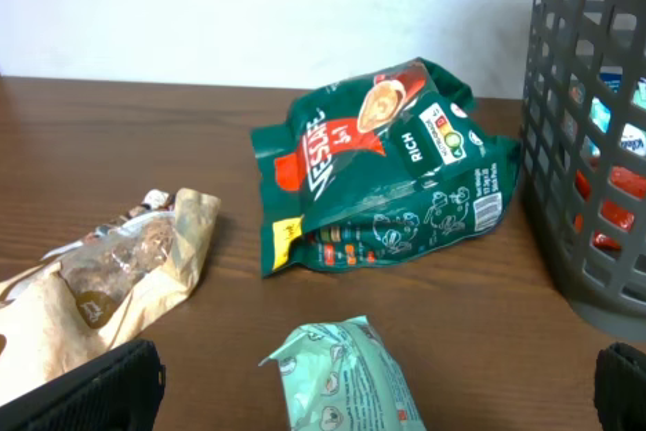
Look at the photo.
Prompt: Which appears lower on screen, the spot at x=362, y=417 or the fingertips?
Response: The spot at x=362, y=417

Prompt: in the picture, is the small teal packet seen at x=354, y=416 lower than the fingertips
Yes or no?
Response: Yes

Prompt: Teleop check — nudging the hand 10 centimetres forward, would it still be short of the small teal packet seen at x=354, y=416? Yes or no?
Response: No

